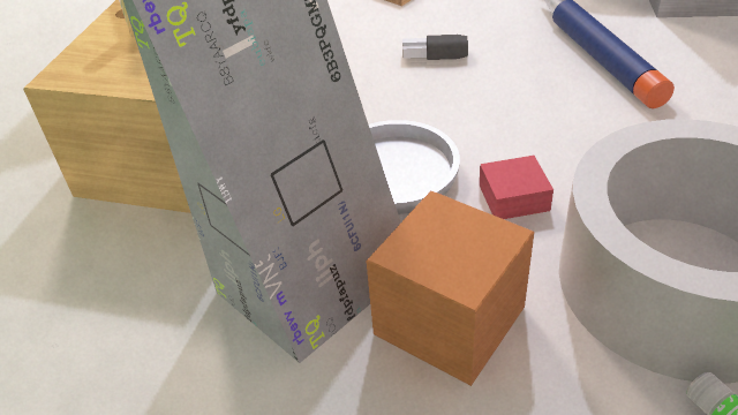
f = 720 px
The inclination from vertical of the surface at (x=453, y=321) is 0°.
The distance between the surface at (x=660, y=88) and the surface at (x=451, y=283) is 20.5 cm.
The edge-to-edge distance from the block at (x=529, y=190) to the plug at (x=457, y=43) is 11.3 cm.
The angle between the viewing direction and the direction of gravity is 47°.
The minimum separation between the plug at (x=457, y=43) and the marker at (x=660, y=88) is 6.1 cm.
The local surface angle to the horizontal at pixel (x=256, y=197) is 71°.
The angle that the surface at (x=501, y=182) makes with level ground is 0°.
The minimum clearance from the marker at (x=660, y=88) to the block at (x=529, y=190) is 8.4 cm.
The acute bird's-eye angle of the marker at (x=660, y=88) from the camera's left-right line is 71°.
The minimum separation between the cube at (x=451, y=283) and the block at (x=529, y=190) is 4.0 cm.
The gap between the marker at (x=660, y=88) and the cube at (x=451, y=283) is 15.8 cm.
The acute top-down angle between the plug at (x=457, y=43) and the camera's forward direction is 84°.
